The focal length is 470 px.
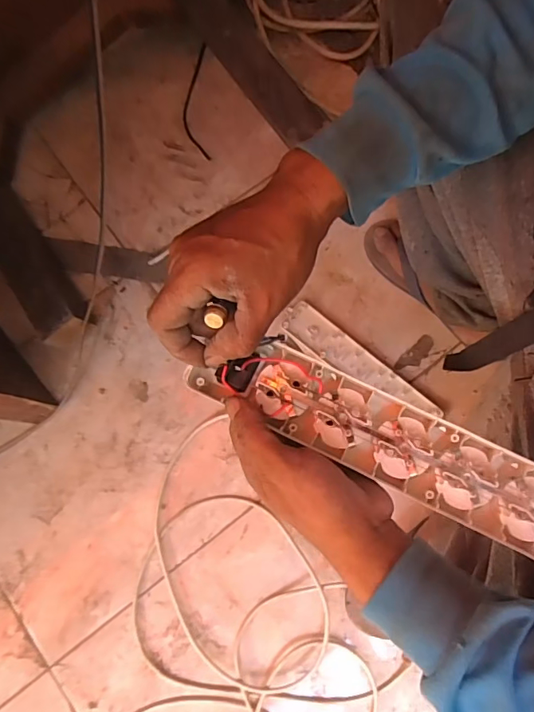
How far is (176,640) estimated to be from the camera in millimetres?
644

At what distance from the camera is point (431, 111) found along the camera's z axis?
278mm

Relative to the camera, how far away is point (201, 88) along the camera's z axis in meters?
0.835

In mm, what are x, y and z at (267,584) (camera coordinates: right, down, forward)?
(4, 313, 646)

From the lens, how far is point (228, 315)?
298 mm

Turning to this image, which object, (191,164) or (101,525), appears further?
(191,164)

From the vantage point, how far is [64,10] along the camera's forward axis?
30.96 inches

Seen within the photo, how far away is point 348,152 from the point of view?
0.925 feet

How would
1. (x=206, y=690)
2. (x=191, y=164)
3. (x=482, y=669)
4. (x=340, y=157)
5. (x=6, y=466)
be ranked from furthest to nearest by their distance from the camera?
(x=191, y=164)
(x=6, y=466)
(x=206, y=690)
(x=340, y=157)
(x=482, y=669)

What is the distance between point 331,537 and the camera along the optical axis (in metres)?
0.267

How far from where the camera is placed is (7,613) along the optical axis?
67.8 cm

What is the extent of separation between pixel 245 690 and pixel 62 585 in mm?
286

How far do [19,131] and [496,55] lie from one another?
2.696 ft

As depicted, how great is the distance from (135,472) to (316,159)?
54.7cm

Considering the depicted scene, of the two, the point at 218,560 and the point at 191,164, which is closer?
the point at 218,560

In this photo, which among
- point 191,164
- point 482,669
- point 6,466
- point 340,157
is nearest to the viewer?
point 482,669

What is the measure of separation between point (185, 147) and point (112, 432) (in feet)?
1.564

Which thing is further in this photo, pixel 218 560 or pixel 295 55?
pixel 295 55

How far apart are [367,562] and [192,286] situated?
0.185m

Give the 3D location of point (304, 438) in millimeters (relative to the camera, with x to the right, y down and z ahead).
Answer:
(28, 59, 333)

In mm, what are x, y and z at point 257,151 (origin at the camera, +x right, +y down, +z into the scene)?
(-12, -341, 798)

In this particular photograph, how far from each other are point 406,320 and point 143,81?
608mm

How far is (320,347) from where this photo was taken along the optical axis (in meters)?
0.706
